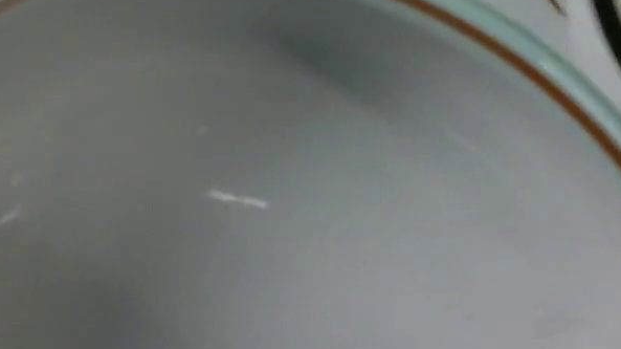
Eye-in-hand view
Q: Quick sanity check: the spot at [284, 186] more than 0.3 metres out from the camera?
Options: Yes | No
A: No
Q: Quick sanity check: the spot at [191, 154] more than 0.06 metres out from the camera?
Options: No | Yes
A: Yes
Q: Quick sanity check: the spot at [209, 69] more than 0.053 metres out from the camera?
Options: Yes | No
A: Yes
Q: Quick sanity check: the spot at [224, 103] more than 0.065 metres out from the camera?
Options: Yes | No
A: Yes
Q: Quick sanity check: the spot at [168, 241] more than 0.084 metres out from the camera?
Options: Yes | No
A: Yes
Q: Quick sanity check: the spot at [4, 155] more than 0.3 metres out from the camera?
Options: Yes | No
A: No
